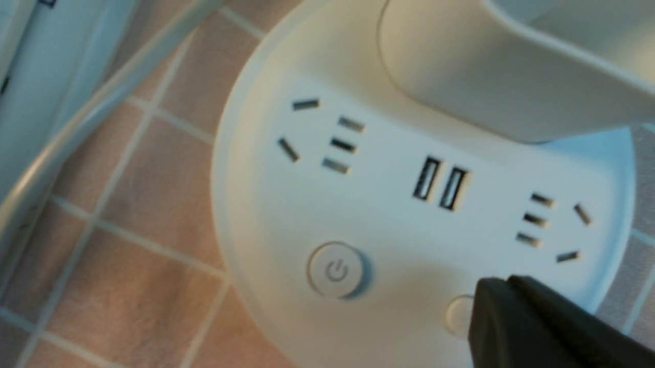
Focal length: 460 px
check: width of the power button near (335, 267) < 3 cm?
yep
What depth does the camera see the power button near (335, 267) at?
It's roughly 0.129 m from the lens.
